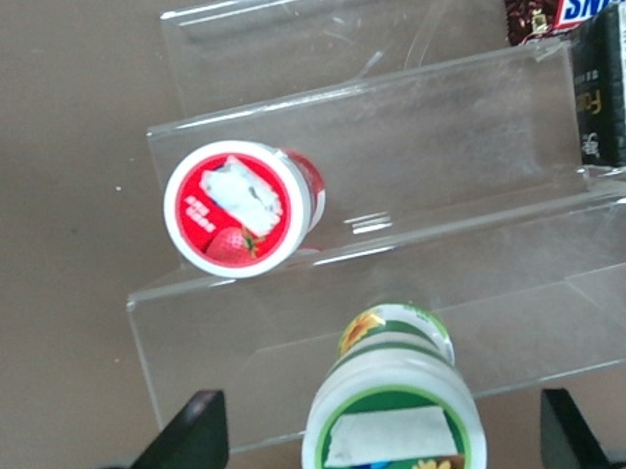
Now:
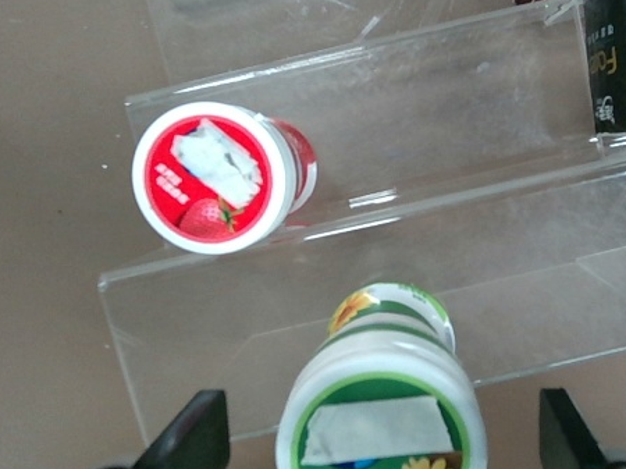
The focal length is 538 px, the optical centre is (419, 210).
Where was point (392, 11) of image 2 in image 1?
[394, 46]
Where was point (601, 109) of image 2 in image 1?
[587, 144]
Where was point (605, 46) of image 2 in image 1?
[591, 89]
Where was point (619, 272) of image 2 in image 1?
[603, 293]
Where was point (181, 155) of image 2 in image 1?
[209, 188]
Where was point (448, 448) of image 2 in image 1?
[453, 452]
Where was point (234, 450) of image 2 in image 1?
[238, 461]
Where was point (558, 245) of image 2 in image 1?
[548, 269]
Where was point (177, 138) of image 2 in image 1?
[206, 173]
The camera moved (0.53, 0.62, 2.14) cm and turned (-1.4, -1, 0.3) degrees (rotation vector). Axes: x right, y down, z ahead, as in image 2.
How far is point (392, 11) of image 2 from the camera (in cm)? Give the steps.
Same point in image 1: (394, 46)
Lens distortion: small
With the camera's turn undone = (394, 46) rotated by (1.4, 1, -0.3) degrees = (402, 32)
Shift in y = 32 - 11 = 21 px
Pixels from centre = 32 - 210 = -178 px
Depth = (focal length · move down - pixels from centre · move ahead) / shift = (538 · 0.62 - (-178) · 2.14) / 21 = (333.56 - (-380.92)) / 21 = 714.48 / 21 = 34.0 cm
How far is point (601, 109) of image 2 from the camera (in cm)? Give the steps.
Same point in image 1: (587, 144)
Lens distortion: small
With the camera's turn undone = (587, 144) rotated by (1.4, 1, -0.3) degrees = (598, 129)
Shift in y = 129 - 109 = 20 px
Pixels from centre = 129 - 210 = -81 px
Depth = (focal length · move down - pixels from centre · move ahead) / shift = (538 · 0.62 - (-81) · 2.14) / 20 = (333.56 - (-173.34)) / 20 = 506.9 / 20 = 25.3 cm
